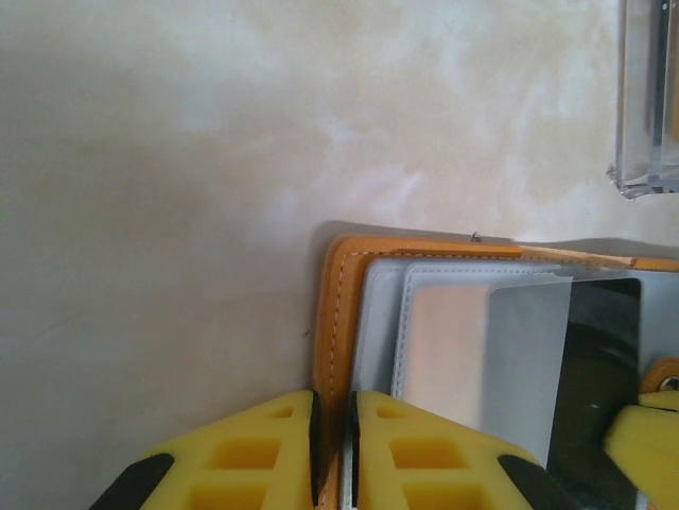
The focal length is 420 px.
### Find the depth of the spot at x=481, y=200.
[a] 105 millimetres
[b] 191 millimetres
a

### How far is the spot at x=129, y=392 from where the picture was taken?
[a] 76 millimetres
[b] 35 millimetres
a

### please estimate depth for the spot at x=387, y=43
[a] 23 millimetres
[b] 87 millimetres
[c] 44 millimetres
b

